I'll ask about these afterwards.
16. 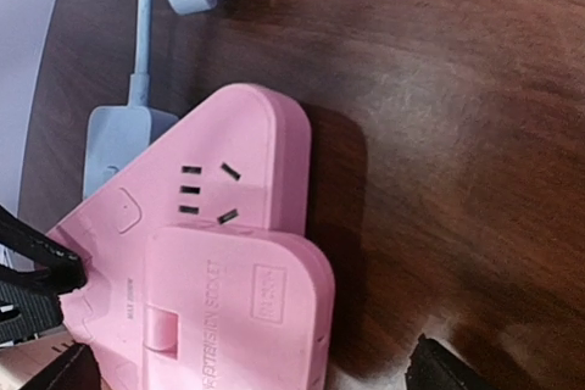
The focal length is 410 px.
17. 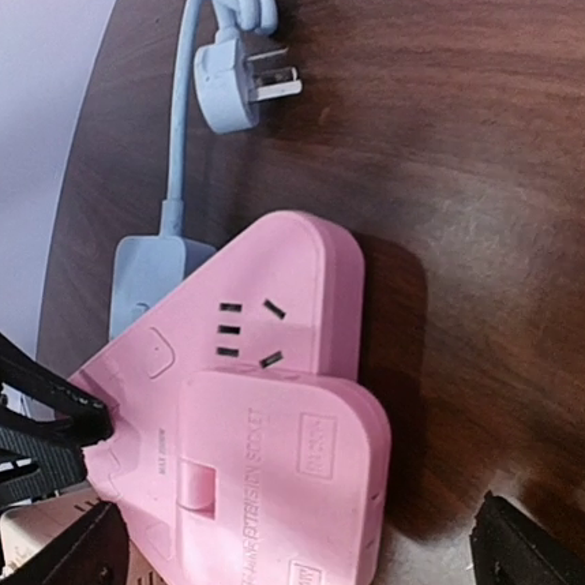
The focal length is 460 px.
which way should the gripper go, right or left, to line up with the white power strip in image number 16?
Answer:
Left.
